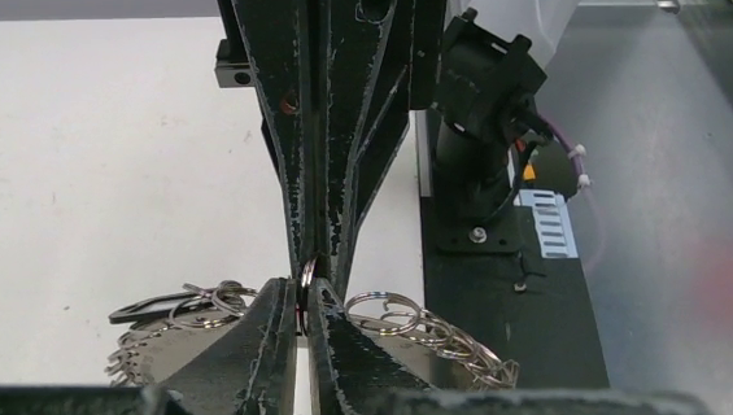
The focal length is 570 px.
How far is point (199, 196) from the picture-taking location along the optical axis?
508 millimetres

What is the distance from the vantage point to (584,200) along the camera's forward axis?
521 mm

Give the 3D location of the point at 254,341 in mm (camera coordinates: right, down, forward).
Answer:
(-19, 23, 95)

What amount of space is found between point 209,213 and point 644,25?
528 mm

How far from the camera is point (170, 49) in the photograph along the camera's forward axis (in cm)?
63.2

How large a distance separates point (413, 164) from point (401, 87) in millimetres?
356

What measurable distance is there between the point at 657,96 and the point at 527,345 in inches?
12.69

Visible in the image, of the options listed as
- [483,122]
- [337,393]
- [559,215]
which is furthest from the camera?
[559,215]

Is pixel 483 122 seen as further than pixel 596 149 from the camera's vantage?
No

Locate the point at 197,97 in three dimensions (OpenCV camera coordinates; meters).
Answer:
(-0.180, -0.116, 0.585)

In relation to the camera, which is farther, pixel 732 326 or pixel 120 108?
pixel 120 108

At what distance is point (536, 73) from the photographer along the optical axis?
1.415 feet

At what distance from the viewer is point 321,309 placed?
11.4 centimetres

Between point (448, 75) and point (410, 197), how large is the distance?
0.129 m

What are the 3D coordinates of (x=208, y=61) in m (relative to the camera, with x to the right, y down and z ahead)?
(-0.178, -0.164, 0.620)

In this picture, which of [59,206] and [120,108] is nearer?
[59,206]

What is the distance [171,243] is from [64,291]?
97mm

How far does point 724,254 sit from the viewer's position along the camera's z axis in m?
0.491

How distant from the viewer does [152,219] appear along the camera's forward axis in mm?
491

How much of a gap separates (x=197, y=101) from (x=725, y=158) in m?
0.513

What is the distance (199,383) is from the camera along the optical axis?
76 millimetres

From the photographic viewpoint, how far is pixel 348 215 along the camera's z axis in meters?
0.156

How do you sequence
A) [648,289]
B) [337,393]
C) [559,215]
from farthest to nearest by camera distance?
1. [559,215]
2. [648,289]
3. [337,393]
